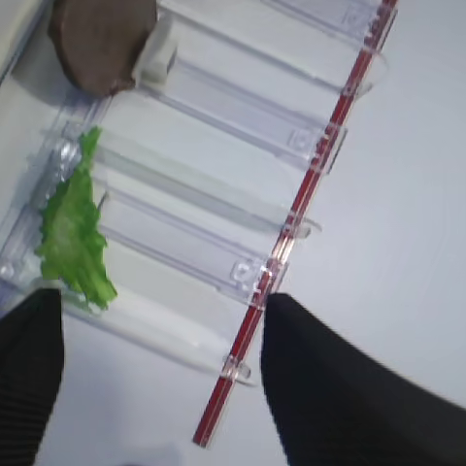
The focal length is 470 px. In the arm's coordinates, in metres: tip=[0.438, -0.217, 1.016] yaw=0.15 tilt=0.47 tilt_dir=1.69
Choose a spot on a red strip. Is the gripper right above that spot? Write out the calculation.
Red strip: pixel (379, 29)
Spot straight below the gripper: (161, 280)
Offset right in the picture ~ 0.165 m
Offset up in the picture ~ 0.190 m
Picture right, in the arm's axes = (cos(yaw), sin(yaw)) = (cos(0.15), sin(0.15)) = (0.989, 0.149)
Picture up, in the arm's axes = (-sin(yaw), cos(yaw)) = (-0.149, 0.989)
Move = offset right * picture right + offset up * picture up = 0.165 * (0.989, 0.149) + 0.190 * (-0.149, 0.989) = (0.135, 0.212) m
New position = tip + move = (0.438, -0.217) + (0.135, 0.212) = (0.573, -0.005) m
Distance to move = sqrt(0.135**2 + 0.212**2) = 0.251 m
Lined up (within 0.02 m)? 0.251 >= 0.02, so no
